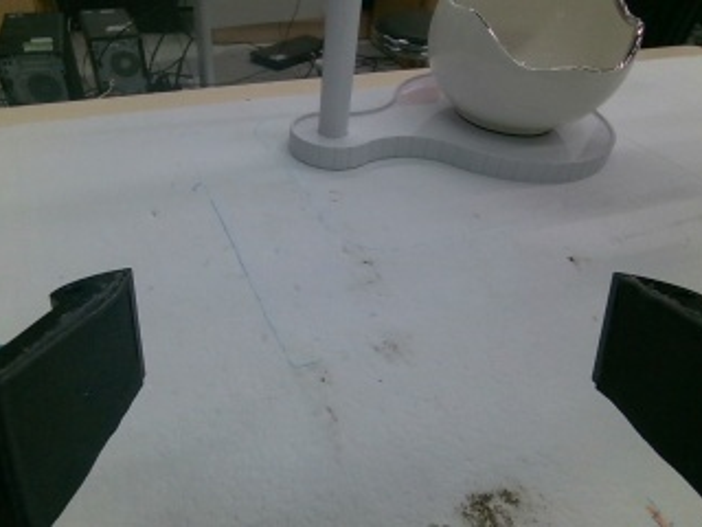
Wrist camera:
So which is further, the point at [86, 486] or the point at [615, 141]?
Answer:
point at [615, 141]
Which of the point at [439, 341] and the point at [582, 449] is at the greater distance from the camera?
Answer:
point at [439, 341]
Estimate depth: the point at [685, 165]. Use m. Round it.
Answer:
0.38
